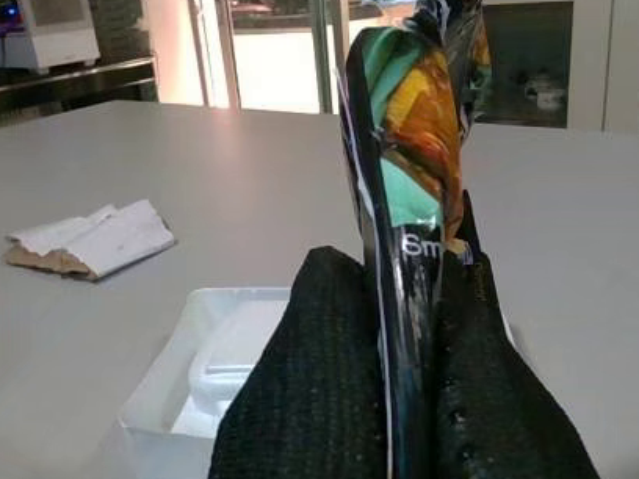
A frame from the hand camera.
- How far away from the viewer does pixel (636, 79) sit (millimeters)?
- roughly 939mm
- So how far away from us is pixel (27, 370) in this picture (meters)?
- roughly 0.312m
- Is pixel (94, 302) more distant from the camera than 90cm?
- no
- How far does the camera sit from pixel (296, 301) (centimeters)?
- roughly 7.9cm
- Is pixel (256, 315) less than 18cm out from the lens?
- no
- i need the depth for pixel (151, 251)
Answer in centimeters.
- roughly 43.6cm
